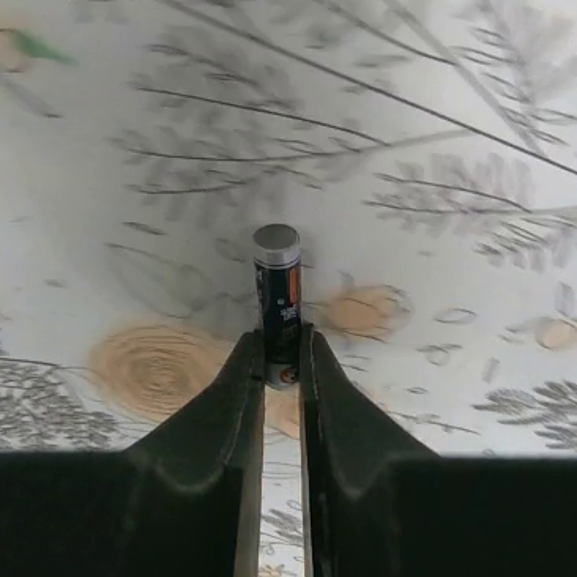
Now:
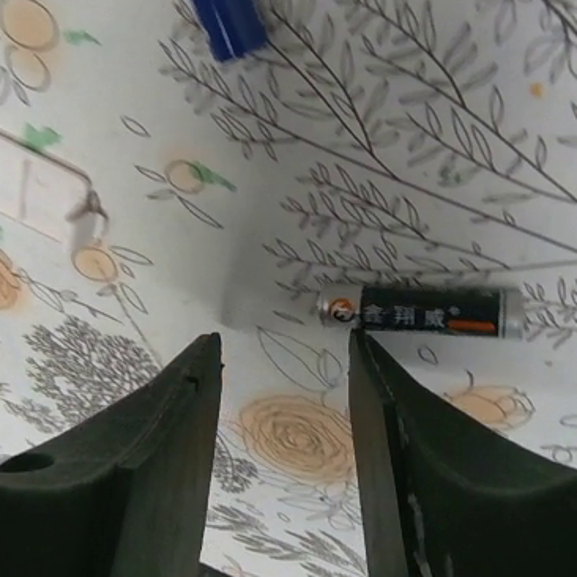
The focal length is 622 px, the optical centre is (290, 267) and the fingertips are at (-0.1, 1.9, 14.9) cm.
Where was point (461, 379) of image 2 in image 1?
[338, 282]
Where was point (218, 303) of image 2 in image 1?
[58, 219]
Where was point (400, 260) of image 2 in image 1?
[270, 144]
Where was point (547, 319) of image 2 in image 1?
[424, 202]
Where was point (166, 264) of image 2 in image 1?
out of view
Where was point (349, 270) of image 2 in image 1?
[212, 162]
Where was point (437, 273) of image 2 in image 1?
[311, 158]
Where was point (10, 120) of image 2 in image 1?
out of view
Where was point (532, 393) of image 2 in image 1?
[409, 290]
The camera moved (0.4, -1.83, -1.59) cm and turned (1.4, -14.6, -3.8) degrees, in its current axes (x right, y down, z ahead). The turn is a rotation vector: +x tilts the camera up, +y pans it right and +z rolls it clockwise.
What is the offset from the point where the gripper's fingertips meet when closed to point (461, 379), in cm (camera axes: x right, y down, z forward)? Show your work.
In image 1: (338, 282)
Lens distortion: small
Corrected for the turn = (338, 282) rotated by (-1.4, 14.6, 3.8) degrees = (503, 307)
Disparity in y = 307 - 379 = -72 px
Pixels from centre = 307 - 267 = 40 px
Depth = (focal length * move down - pixels from centre * move ahead) / disparity = (622 * (-1.83) - 40 * (-1.59)) / (-72) = (-1138.26 - (-63.6)) / (-72) = -1074.66 / (-72) = 14.9 cm
Right of the camera = (x - centre x) * depth / focal length = (461 - 290) * 14.9 / 622 = 4.1 cm
Down from the camera = (y - centre y) * depth / focal length = (379 - 267) * 14.9 / 622 = 2.7 cm
Offset = (right, down, depth) - fingertips = (4.1, 2.7, 14.9) - (-0.1, 1.9, 14.9) = (4.2, 0.8, 0.0) cm
Between the fingers? maybe
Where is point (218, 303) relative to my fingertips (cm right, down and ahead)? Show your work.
In image 1: (58, 219)
Lens distortion: small
Corrected for the turn = (58, 219) rotated by (-1.4, 14.6, 3.8) degrees = (229, 227)
Disparity in y = 227 - 303 = -76 px
Pixels from centre = 227 - 267 = -40 px
Depth = (focal length * move down - pixels from centre * move ahead) / disparity = (622 * (-1.83) - (-40) * (-1.59)) / (-76) = (-1138.26 - 63.6) / (-76) = -1201.86 / (-76) = 15.8 cm
Right of the camera = (x - centre x) * depth / focal length = (218 - 290) * 15.8 / 622 = -1.8 cm
Down from the camera = (y - centre y) * depth / focal length = (303 - 267) * 15.8 / 622 = 0.9 cm
Offset = (right, down, depth) - fingertips = (-1.8, 0.9, 15.8) - (-0.1, 1.9, 14.9) = (-1.7, -1.0, 0.9) cm
Between the fingers? maybe
